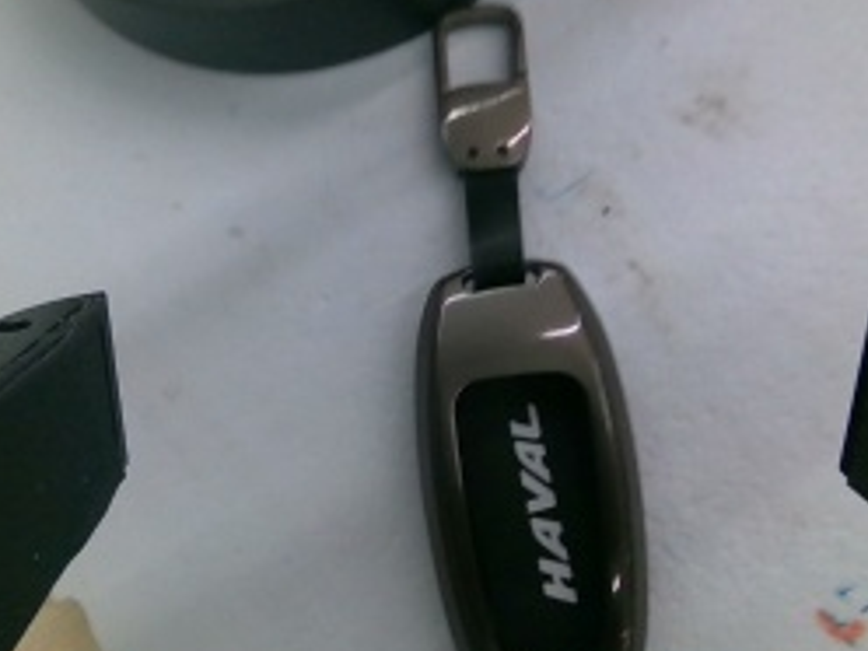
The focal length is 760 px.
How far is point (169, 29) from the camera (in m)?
0.173
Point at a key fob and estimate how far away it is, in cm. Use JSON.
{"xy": [523, 414], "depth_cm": 14.8}
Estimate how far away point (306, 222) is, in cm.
17.9
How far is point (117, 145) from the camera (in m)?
0.189
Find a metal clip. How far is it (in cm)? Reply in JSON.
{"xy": [481, 106], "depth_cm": 17.4}
